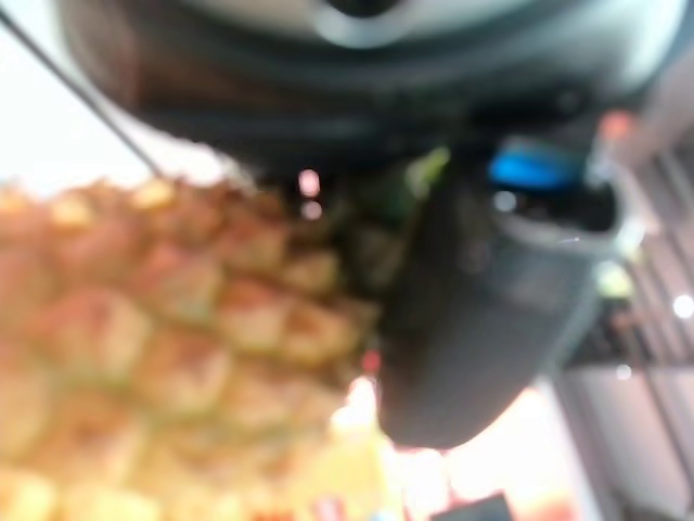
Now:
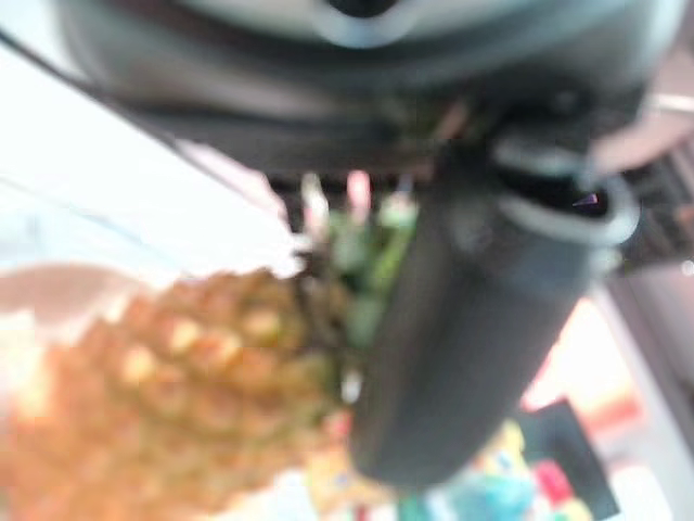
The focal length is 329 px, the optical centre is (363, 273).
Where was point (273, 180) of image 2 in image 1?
on the gripper
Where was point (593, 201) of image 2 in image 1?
on the gripper
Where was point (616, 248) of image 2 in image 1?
on the gripper
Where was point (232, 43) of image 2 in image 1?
on the gripper
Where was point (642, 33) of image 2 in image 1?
on the gripper
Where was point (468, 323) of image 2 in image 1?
on the gripper
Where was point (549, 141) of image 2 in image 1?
on the gripper
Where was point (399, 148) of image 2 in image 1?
on the gripper
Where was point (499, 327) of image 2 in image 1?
on the gripper
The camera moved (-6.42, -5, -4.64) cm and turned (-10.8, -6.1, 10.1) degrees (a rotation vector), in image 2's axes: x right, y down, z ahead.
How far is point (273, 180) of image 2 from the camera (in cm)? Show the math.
Match in image 1: it moves with the camera, so can't triangulate
Depth ≈ 9.3 cm
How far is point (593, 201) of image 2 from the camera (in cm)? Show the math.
Match in image 1: it moves with the camera, so can't triangulate
Depth ≈ 5.0 cm
